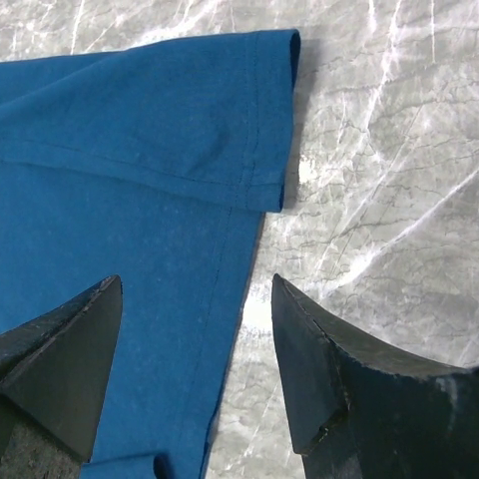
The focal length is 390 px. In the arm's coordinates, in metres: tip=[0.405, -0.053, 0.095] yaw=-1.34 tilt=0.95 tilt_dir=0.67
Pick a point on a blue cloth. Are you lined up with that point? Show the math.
Blue cloth: pixel (142, 157)
Where the gripper would land if lowered vertically: (277, 264)
Error right in the image ≈ -0.086 m
Error up in the image ≈ 0.065 m
Image right, in the arm's axes = (cos(yaw), sin(yaw)) = (cos(-1.34), sin(-1.34)) = (0.229, -0.973)
Image up, in the arm's axes = (-sin(yaw), cos(yaw)) = (0.973, 0.229)
Move = error right × image right + error up × image up = -0.086 × (0.229, -0.973) + 0.065 × (0.973, 0.229) = (0.044, 0.099) m
Target = tip + move = (0.405, -0.053) + (0.044, 0.099) = (0.449, 0.046) m
Length of the move = √(0.044² + 0.099²) = 0.108 m
Lined up (within 0.02 m)? 0.108 ≥ 0.02, so no
